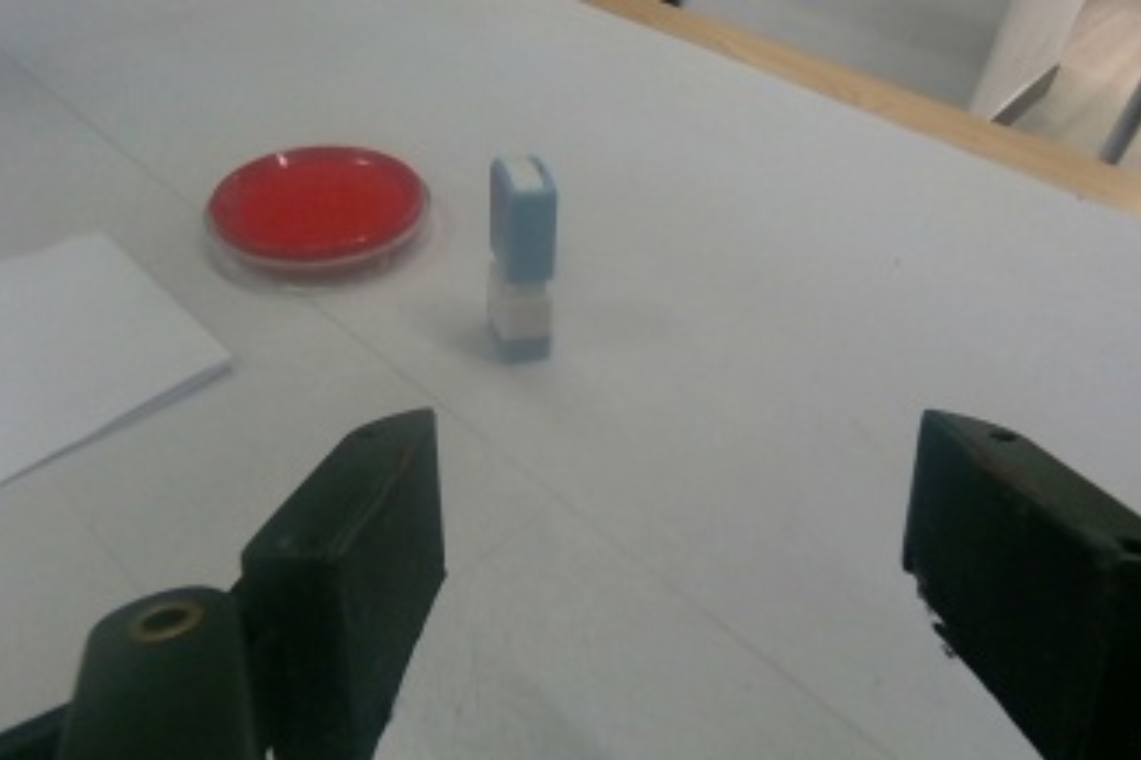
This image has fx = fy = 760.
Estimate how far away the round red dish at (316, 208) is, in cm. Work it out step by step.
Actual span: about 7.6 cm
Edge pixels: (208, 210), (425, 210)
Apparent span = 425 - 208 = 217 px
Distance from the camera = focal length * actual span / apparent span = 760 * 7.6 / 217 = 26.6 cm
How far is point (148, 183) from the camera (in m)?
0.306
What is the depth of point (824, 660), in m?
0.182
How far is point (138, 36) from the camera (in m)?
0.403
